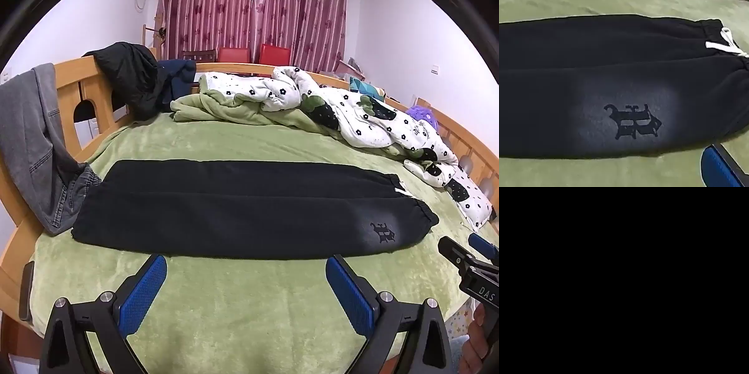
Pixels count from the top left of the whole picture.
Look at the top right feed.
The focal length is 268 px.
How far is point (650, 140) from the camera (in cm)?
32.0
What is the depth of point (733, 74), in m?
0.39
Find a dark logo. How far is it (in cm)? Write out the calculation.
Pixel: (634, 120)
Opposite edges: (614, 121), (661, 121)
Apparent size = 661 - 614 = 47 px
Physical size: about 6.2 cm
Distance = focal length * physical size / apparent size = 268 * 6.2 / 47 = 35.4 cm
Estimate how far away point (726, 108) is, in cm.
34.5
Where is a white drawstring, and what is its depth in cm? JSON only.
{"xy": [729, 48], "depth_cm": 45.7}
